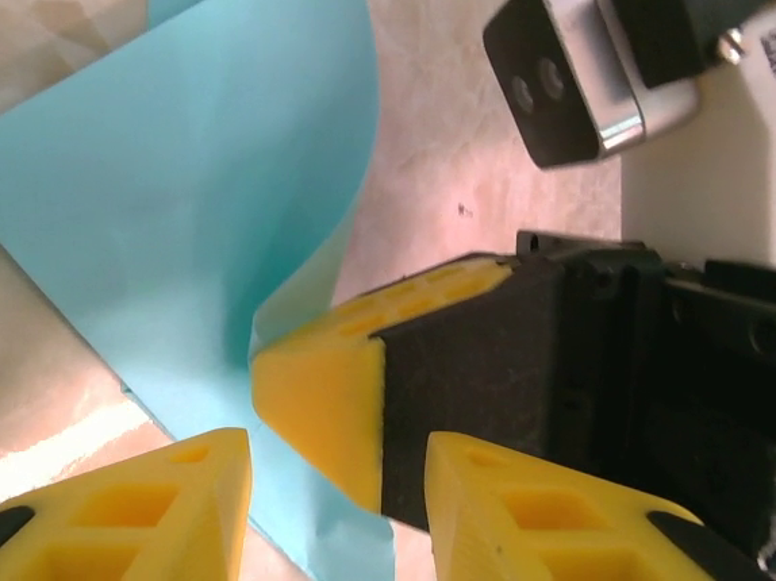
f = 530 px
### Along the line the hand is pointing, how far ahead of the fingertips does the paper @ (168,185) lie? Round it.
5 centimeters

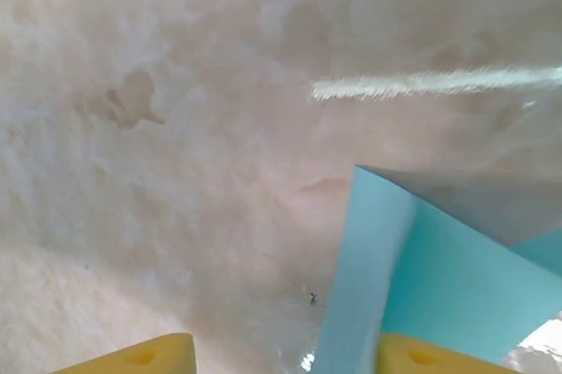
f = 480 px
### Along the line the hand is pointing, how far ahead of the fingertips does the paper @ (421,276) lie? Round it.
6 centimeters

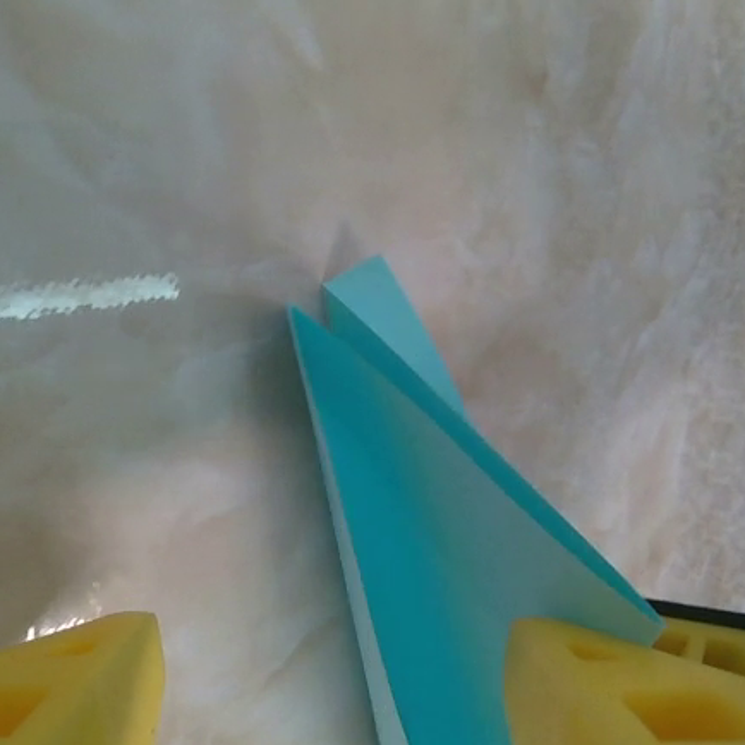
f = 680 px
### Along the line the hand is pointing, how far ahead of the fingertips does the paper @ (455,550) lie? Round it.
1 centimeter

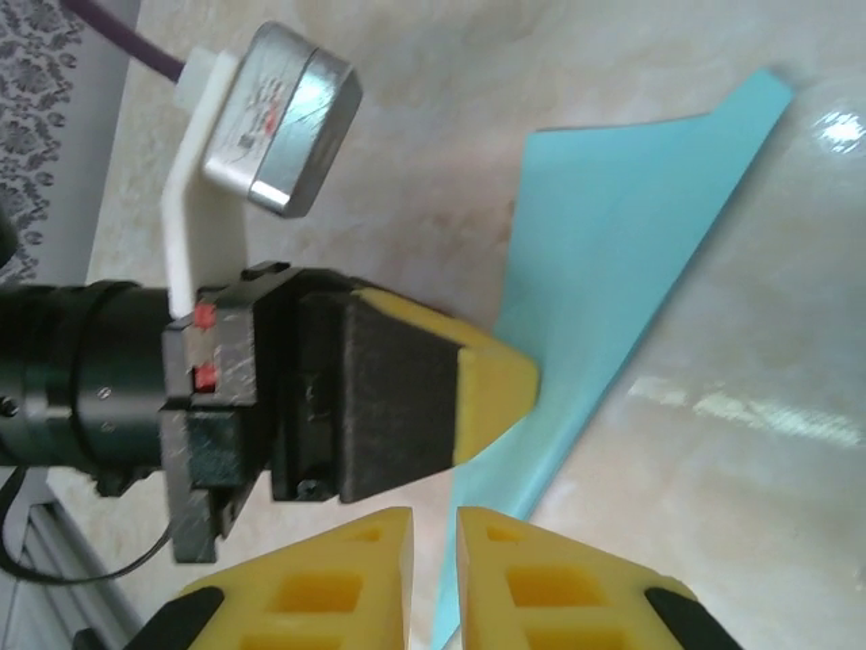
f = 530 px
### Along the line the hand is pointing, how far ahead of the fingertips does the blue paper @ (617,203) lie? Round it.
10 centimeters

